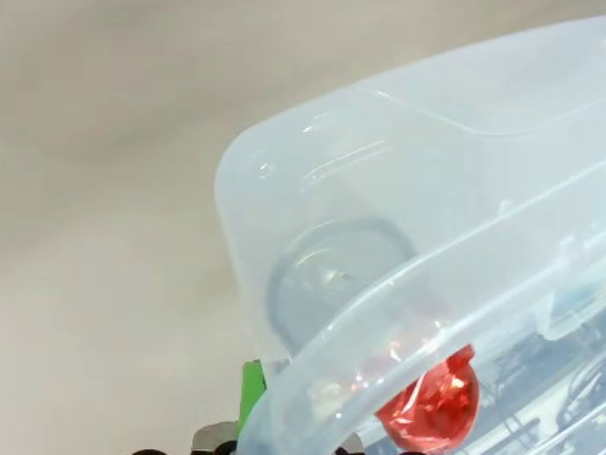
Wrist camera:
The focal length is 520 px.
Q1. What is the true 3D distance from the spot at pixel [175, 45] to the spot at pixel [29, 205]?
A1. 12.4 cm.

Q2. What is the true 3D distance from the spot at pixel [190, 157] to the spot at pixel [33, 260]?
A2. 11.6 cm.

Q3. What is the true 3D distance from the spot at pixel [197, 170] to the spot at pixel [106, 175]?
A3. 5.4 cm.

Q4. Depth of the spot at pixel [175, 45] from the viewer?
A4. 26.0 cm.

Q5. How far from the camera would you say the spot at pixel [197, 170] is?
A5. 30.6 cm.

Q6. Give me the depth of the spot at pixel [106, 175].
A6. 28.3 cm.

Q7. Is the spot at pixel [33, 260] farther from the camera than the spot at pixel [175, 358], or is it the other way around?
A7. The spot at pixel [175, 358].

